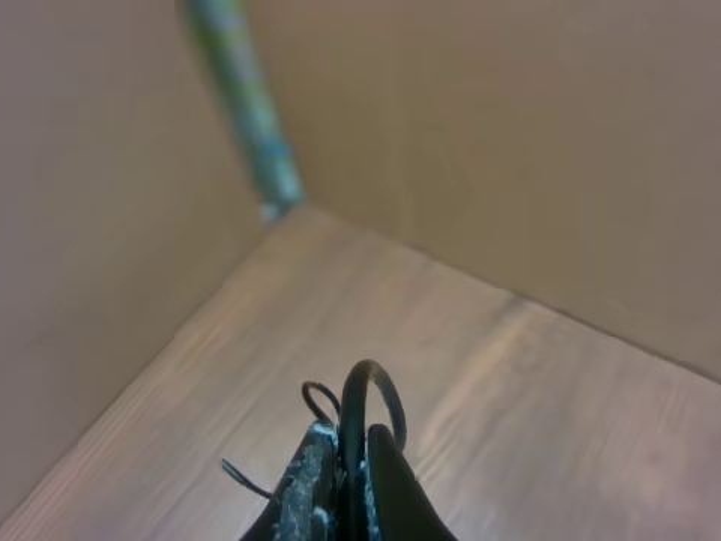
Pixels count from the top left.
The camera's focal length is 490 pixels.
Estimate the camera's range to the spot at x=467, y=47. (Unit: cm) Approximately 41.9 cm.
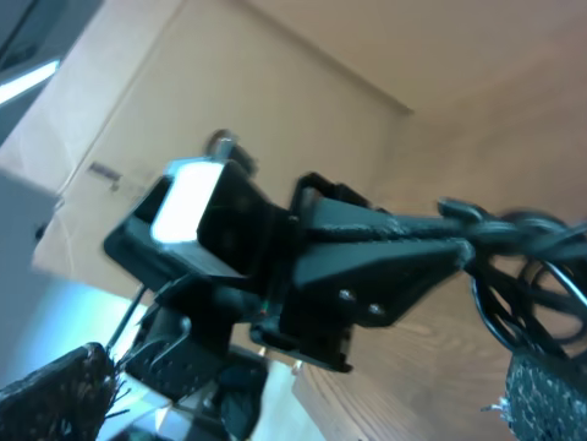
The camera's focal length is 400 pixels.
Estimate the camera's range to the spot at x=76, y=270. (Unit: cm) Approximately 85.8 cm.
